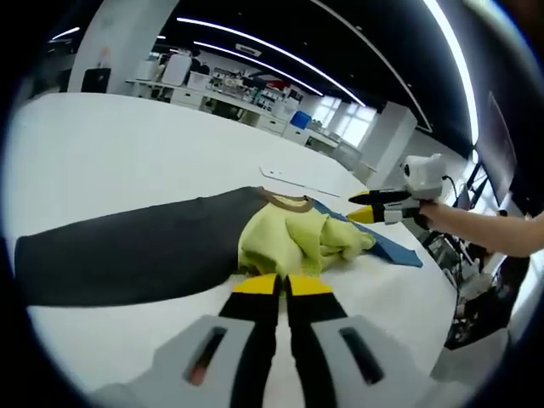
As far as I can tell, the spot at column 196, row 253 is 7 inches from the camera.
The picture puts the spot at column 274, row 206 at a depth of 14 inches.
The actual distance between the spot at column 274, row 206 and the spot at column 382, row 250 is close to 11 inches.
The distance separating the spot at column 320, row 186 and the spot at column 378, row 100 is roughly 223 inches.
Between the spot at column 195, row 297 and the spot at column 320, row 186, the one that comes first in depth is the spot at column 195, row 297.
